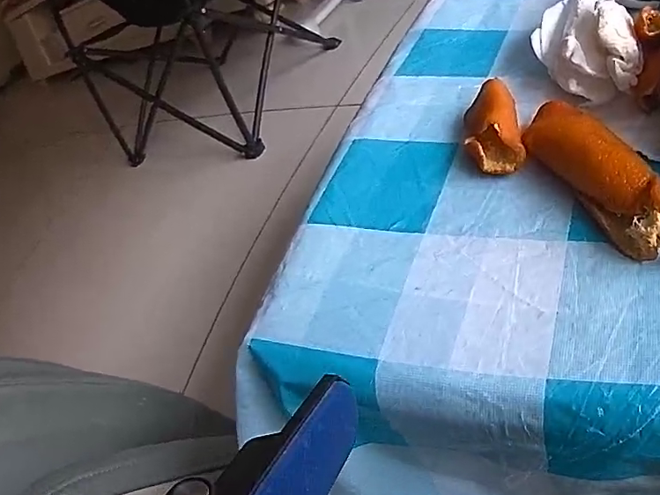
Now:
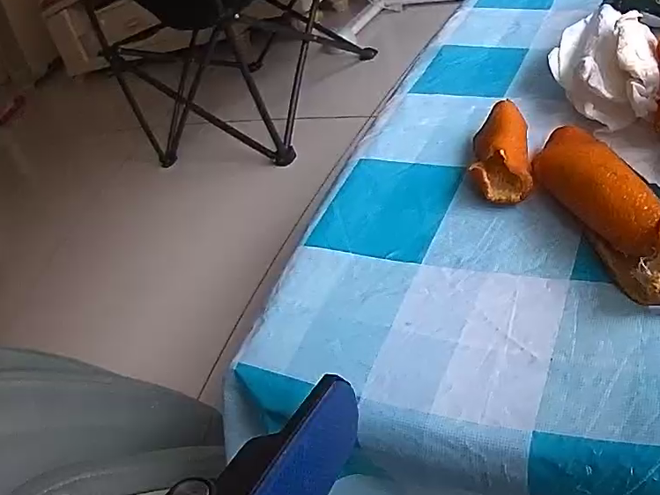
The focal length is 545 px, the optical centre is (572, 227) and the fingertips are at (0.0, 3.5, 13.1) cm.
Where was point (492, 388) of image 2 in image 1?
[505, 341]
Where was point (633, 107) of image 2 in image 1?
[615, 82]
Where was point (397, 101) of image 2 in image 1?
[385, 83]
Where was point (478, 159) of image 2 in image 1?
[471, 134]
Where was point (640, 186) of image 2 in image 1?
[628, 152]
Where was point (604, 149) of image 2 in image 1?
[591, 119]
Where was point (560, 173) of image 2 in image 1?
[552, 142]
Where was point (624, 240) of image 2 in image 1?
[616, 200]
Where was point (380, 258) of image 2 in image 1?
[383, 230]
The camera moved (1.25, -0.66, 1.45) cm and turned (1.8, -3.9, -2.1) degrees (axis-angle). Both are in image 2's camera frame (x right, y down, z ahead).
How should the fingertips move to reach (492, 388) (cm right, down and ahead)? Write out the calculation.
Match in image 1: (505, 341)
Lens distortion: small
With the camera's turn undone = (505, 341) rotated by (-1.8, 3.9, 2.1) degrees = (538, 356)
Disparity in x = 538 - 492 = 46 px
Pixels from centre = 538 - 572 = -34 px
Depth = (focal length × move right - pixels from centre × move ahead) / disparity = (545 × 1.25 - (-34) × 1.45) / 46 = (681.25 - (-49.3)) / 46 = 730.55 / 46 = 15.9 cm
Right of the camera ≈ -2.4 cm
Down from the camera ≈ 4.9 cm
From the fingertips = (right, down, depth) - fingertips = (-2.4, 4.9, 15.9) - (0.0, 3.5, 13.1) = (-2.4, 1.4, 2.8) cm
Between the fingers? no
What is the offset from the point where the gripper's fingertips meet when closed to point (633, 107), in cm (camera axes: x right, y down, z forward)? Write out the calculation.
Match in image 1: (615, 82)
Lens distortion: small
With the camera's turn undone = (615, 82) rotated by (-1.8, 3.9, 2.1) degrees = (657, 101)
Disparity in x = 657 - 633 = 24 px
Pixels from centre = 657 - 572 = 85 px
Depth = (focal length × move right - pixels from centre × move ahead) / disparity = (545 × 1.25 - 85 × 1.45) / 24 = (681.25 - 123.25) / 24 = 558 / 24 = 23.2 cm
Right of the camera = (x - centre x) × depth / focal length = (633 - 572) × 23.2 / 545 = 2.6 cm
Down from the camera = (y - centre y) × depth / focal length = (107 - 227) × 23.2 / 545 = -5.1 cm
From the fingertips = (right, down, depth) - fingertips = (2.6, -5.1, 23.2) - (0.0, 3.5, 13.1) = (2.6, -8.6, 10.1) cm
Between the fingers? no
